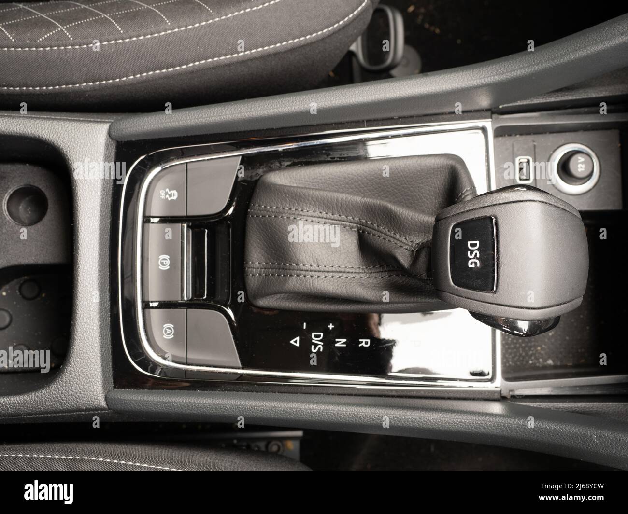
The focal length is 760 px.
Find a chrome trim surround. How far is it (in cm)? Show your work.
Position in the image: (328, 138)
Edges: (121, 311), (494, 185)
Size in the image = √((494 - 121)² + (311 - 185)²) = 394 px
Physical size ≈ 21.6 cm
Distance from the camera = focal length · physical size / size in the image = 760 · 21.6 / 394 = 41.7 cm
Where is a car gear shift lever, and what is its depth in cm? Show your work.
Position in the image: (407, 248)
Edges: (246, 228), (588, 260)
Size in the image = √((588 - 246)² + (260 - 228)²) = 343 px
Physical size ≈ 18.2 cm
Distance from the camera = focal length · physical size / size in the image = 760 · 18.2 / 343 = 40.3 cm
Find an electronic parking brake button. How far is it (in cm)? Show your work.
Position in the image: (161, 262)
Edges: (161, 300), (162, 223)
Size in the image = √((162 - 161)² + (300 - 223)²) = 77 px
Physical size ≈ 4.3 cm
Distance from the camera = focal length · physical size / size in the image = 760 · 4.3 / 77 = 42.4 cm
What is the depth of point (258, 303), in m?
0.42
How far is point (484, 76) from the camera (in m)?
0.39
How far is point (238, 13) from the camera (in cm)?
40.1
